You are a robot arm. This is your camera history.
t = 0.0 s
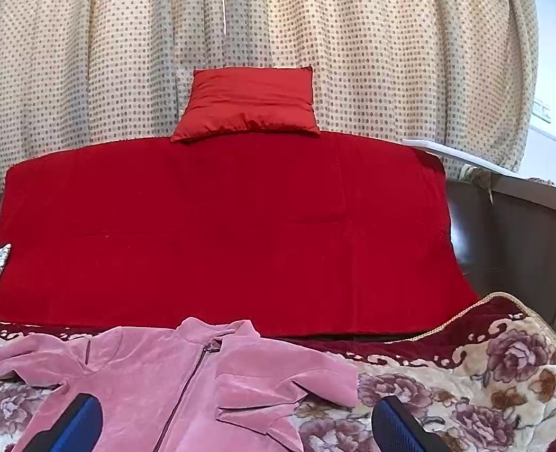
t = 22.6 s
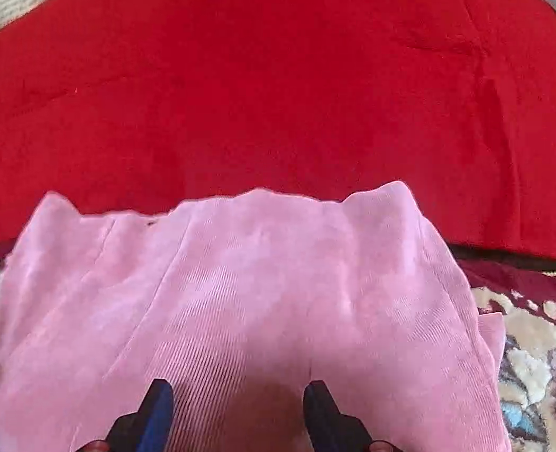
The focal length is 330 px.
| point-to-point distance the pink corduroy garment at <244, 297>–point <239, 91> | 29.9 cm |
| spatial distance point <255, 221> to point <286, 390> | 14.4 cm |
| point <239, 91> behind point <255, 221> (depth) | 13.9 cm |
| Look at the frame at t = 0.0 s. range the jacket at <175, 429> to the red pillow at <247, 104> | 83.9 cm |
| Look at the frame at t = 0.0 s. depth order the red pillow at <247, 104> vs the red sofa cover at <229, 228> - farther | The red pillow |
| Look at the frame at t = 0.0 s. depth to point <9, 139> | 94.9 cm |
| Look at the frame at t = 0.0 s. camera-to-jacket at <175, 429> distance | 33.7 cm |
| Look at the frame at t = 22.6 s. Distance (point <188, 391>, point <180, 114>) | 36.3 cm |
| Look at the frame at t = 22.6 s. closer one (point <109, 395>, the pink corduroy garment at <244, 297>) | Point <109, 395> |
